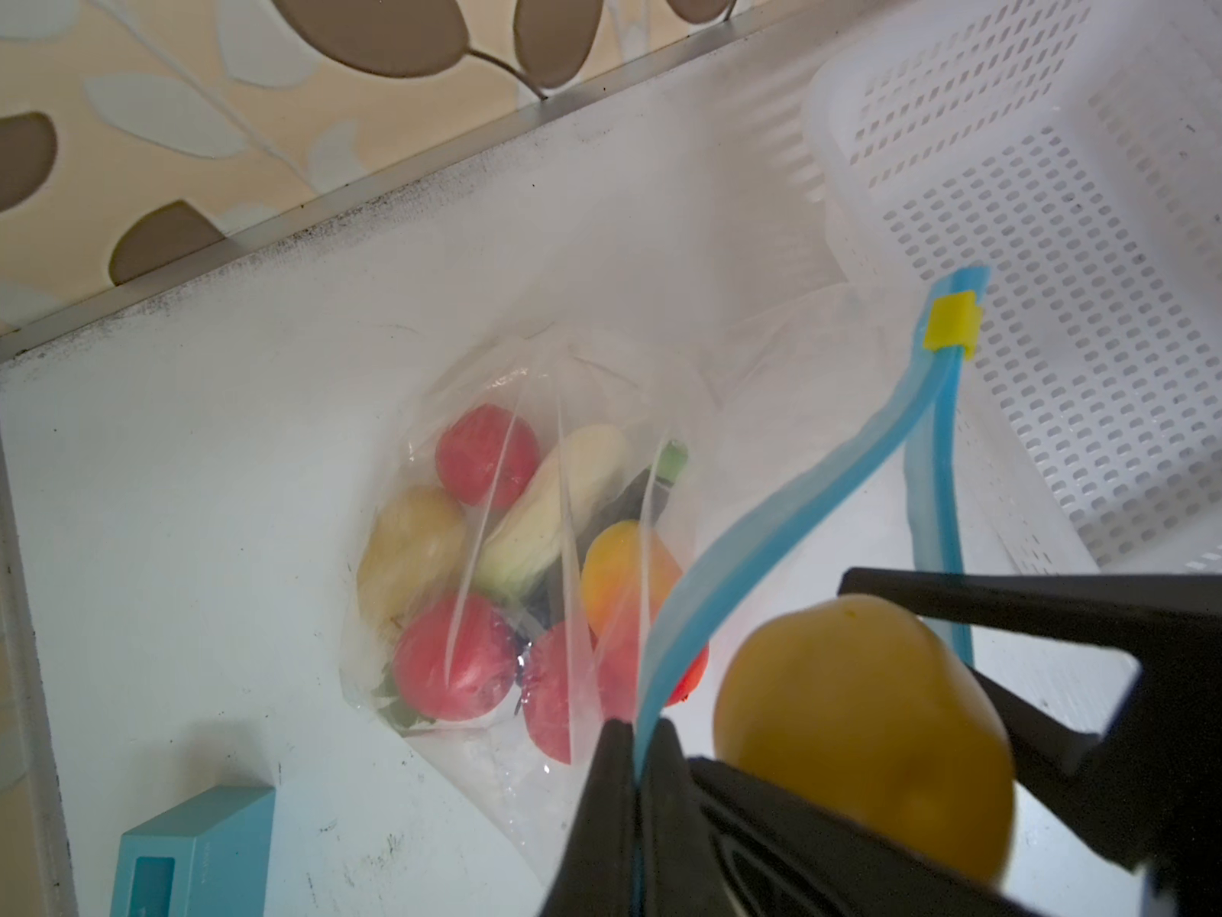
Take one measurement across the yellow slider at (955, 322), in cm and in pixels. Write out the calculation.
Physical size ≈ 1.3 cm
Edge pixels: (949, 347), (963, 292)
Size in pixels = √((963 - 949)² + (347 - 292)²) = 57 px
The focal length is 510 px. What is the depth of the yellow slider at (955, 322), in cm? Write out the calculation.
Depth = focal length · physical size / size in pixels = 510 · 1.3 / 57 = 11.6 cm
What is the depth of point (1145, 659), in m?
0.100
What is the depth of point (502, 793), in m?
0.318
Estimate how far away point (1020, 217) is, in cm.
35.2
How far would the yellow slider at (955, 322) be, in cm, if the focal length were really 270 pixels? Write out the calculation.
Depth = focal length · physical size / size in pixels = 270 · 1.3 / 57 = 6.2 cm
